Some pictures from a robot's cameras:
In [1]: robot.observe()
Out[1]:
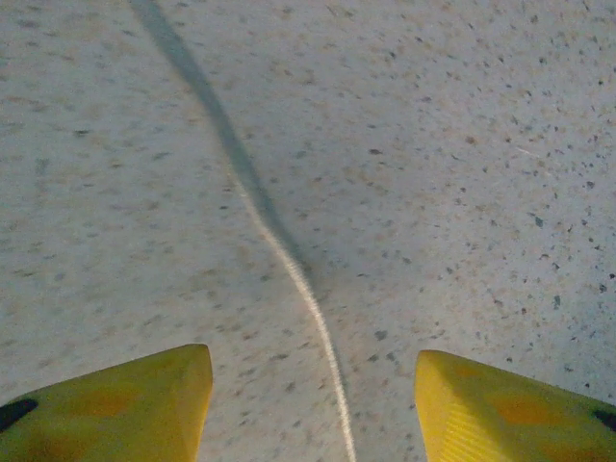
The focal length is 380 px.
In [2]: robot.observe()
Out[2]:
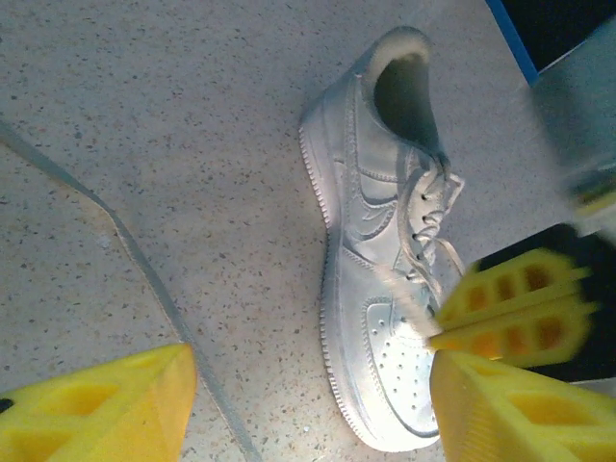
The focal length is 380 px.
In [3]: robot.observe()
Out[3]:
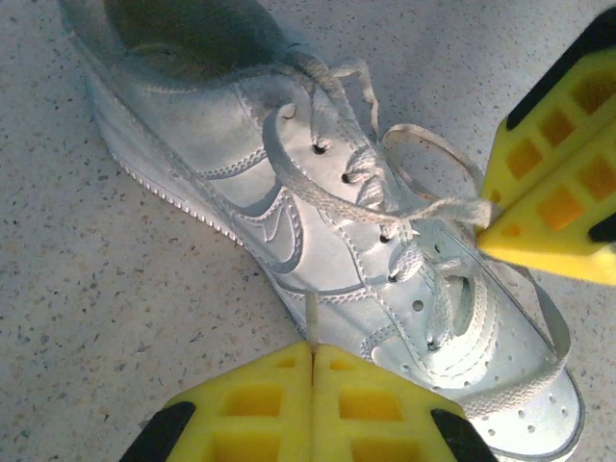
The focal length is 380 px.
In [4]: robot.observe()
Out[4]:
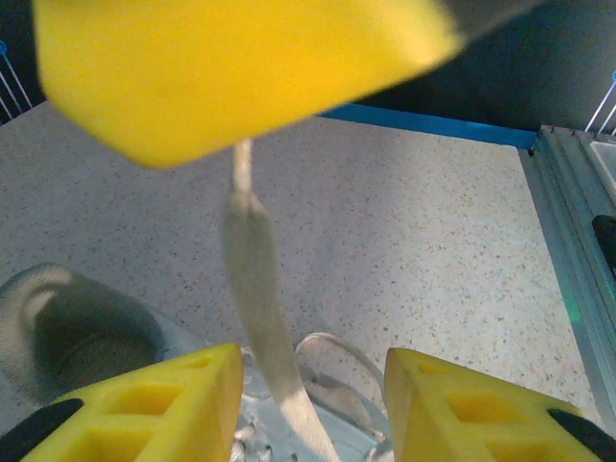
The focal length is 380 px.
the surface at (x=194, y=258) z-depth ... 0.35 metres
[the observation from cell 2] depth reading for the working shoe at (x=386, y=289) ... 0.23 metres
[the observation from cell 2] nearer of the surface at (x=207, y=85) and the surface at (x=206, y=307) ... The surface at (x=206, y=307)
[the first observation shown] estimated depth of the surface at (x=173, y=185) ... 0.14 metres
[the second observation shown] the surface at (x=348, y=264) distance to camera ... 0.25 metres
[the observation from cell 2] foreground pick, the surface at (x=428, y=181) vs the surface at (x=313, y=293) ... The surface at (x=428, y=181)
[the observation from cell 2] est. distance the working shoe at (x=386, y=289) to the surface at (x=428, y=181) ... 0.07 metres
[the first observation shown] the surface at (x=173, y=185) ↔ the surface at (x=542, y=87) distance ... 0.15 metres
